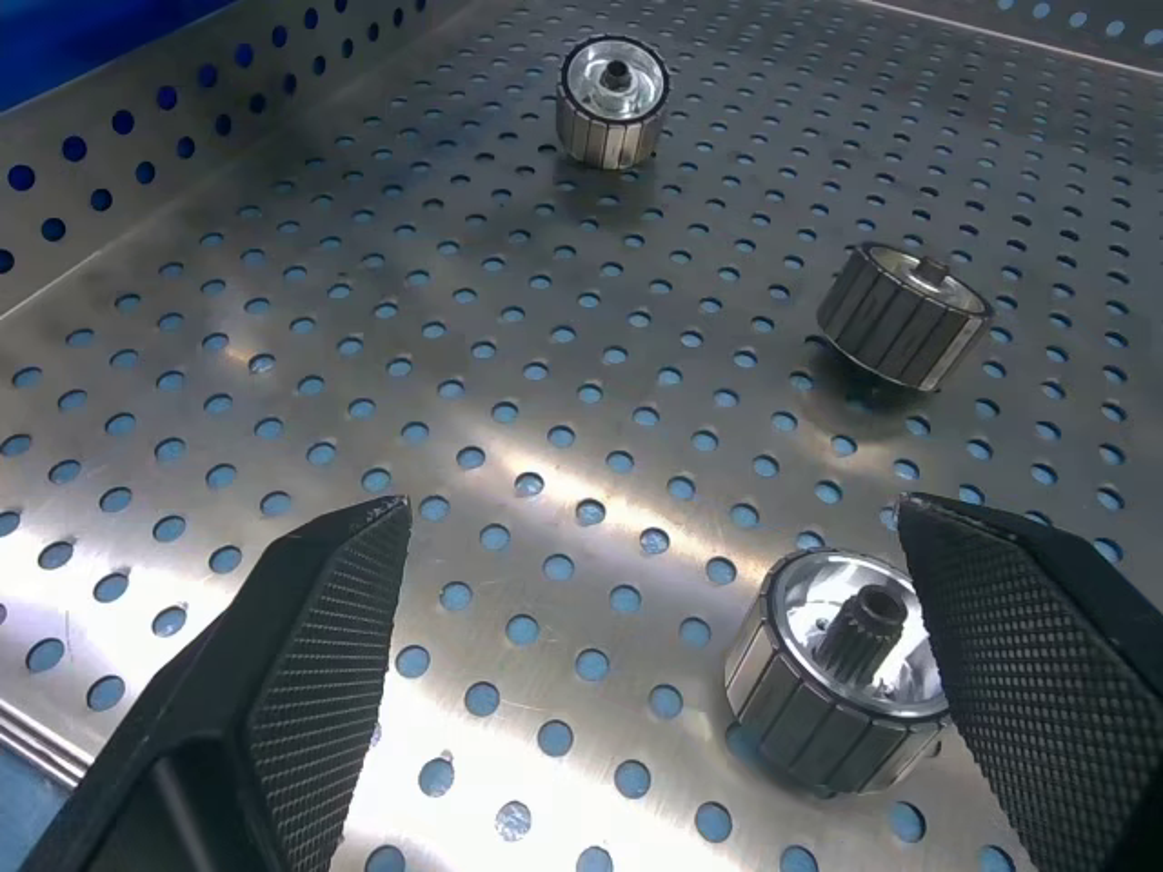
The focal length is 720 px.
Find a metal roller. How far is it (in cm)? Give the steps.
Location: (905, 318)
Opposite edges: (838, 276), (965, 353)
Span in pixels = sqrt((965 - 838)^2 + (353 - 276)^2) = 149 px
True span ≈ 3.7 cm
Distance = focal length * true span / span in pixels = 720 * 3.7 / 149 = 17.9 cm
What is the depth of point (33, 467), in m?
0.165
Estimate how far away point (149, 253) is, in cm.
21.2
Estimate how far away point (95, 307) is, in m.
0.197
